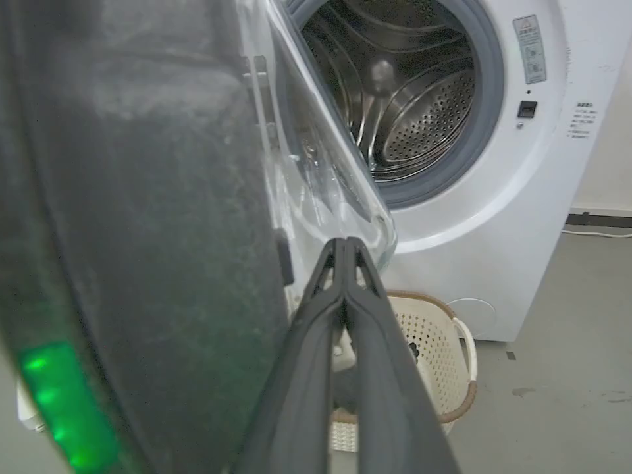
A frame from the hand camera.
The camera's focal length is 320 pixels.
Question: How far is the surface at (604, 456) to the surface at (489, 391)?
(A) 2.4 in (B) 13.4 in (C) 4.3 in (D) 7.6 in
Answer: (D) 7.6 in

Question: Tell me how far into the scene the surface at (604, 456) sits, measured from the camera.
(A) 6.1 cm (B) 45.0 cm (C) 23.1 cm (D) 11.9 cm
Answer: (B) 45.0 cm

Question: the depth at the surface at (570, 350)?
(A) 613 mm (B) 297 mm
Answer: (A) 613 mm

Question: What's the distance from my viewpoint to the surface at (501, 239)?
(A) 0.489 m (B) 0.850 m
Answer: (A) 0.489 m

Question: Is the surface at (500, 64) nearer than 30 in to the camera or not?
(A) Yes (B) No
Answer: (A) Yes

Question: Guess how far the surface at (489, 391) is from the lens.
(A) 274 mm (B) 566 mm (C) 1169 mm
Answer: (B) 566 mm

